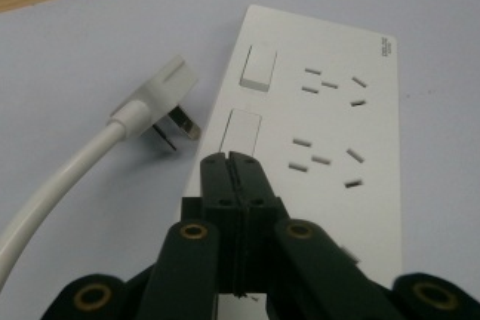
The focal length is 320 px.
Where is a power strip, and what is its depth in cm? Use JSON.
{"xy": [305, 113], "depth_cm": 14.8}
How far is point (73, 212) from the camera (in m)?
0.147
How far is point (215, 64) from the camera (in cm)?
19.4
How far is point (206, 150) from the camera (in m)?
0.136
